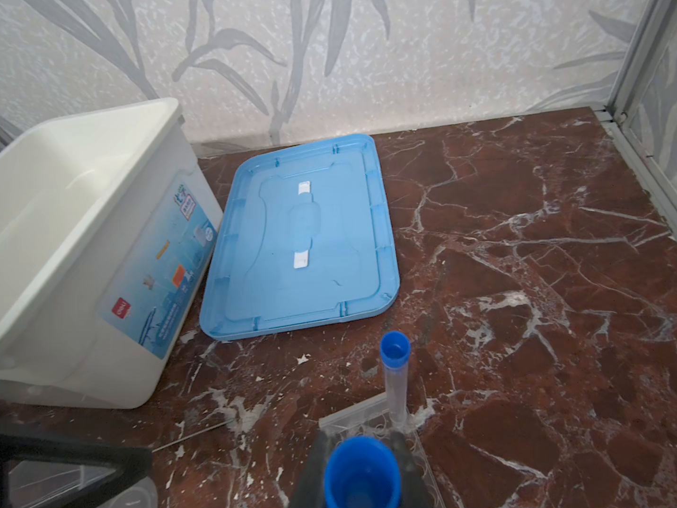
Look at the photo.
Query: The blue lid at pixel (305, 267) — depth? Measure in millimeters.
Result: 416
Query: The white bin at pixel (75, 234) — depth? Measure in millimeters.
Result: 263
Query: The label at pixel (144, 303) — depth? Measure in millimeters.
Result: 338
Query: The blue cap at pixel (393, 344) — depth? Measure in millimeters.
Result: 166
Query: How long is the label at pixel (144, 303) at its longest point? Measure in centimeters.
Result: 18
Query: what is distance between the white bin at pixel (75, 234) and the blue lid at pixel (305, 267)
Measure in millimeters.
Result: 227
